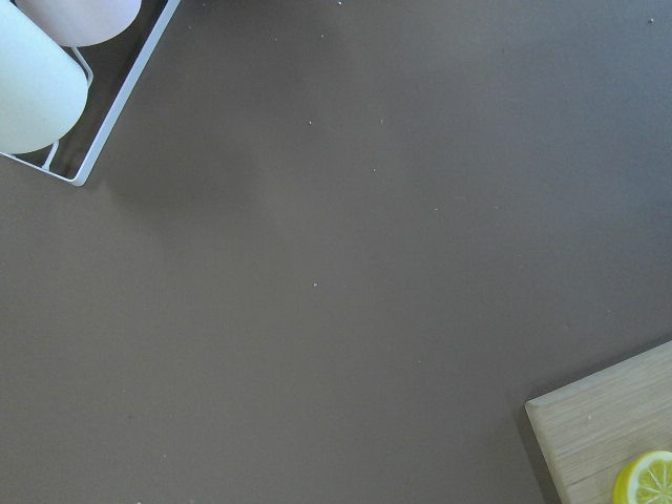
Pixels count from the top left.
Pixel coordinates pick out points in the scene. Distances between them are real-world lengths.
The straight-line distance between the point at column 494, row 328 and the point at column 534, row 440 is 9.1 cm.
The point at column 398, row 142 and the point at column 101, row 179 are 23.7 cm apart.
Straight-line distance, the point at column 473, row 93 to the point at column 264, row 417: 31.2 cm.
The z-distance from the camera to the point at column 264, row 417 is 36.5 cm.
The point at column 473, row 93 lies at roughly 41.2 cm from the camera.
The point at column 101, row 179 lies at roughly 37.9 cm from the camera.
